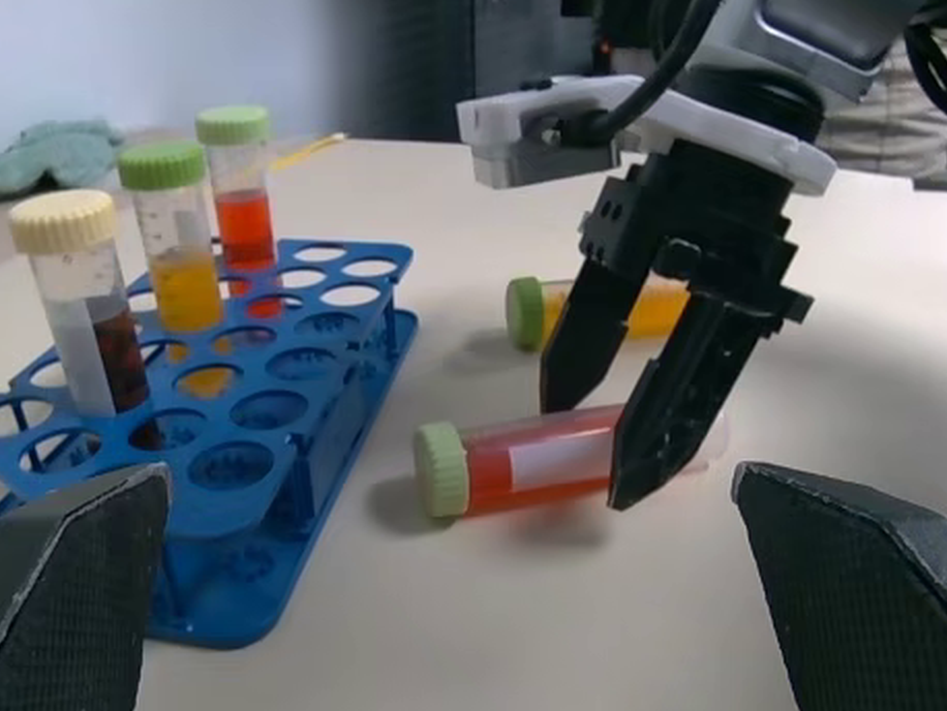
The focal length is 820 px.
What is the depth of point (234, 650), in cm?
25.5
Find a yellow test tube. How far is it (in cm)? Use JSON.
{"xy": [534, 302], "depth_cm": 41.0}
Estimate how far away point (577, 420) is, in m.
0.30
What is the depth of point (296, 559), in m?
0.28
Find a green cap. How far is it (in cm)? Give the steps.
Location: (162, 164)
Endpoints: (118, 165), (203, 165)
Apparent size = 203 - 118 = 85 px
Actual size ≈ 3.3 cm
Distance from the camera = focal length · actual size / apparent size = 820 · 3.3 / 85 = 31.8 cm
